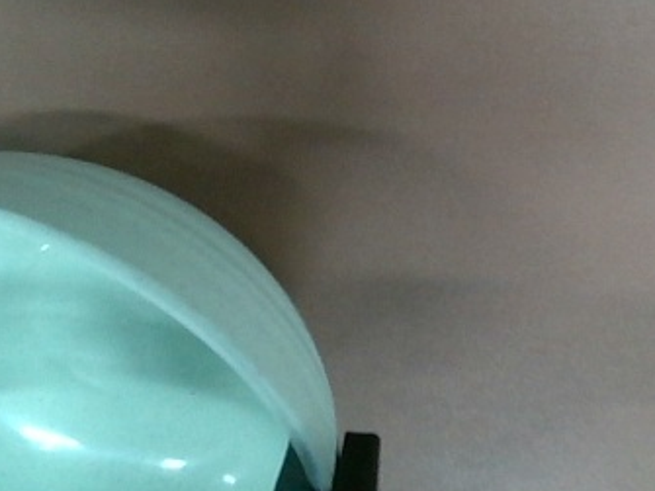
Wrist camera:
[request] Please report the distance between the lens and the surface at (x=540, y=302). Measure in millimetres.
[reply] 185 millimetres
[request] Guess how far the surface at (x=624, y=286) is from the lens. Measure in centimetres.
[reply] 18.0 centimetres
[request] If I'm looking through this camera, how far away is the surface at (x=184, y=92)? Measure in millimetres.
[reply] 169 millimetres
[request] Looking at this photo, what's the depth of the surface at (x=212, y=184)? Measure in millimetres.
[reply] 180 millimetres
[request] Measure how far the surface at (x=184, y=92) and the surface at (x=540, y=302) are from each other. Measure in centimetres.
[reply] 9.8 centimetres
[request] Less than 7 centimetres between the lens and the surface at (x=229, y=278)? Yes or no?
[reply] no
